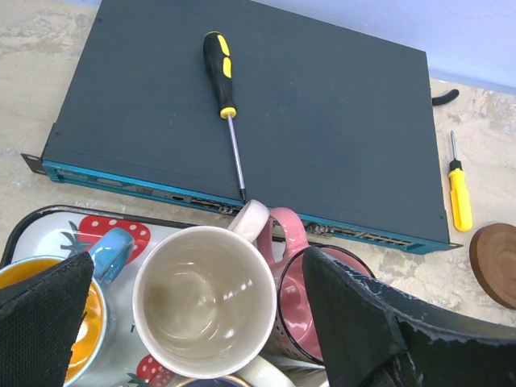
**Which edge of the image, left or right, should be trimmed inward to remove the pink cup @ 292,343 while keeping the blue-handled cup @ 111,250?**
Right.

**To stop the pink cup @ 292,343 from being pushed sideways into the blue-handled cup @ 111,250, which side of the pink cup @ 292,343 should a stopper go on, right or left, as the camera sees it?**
Left.

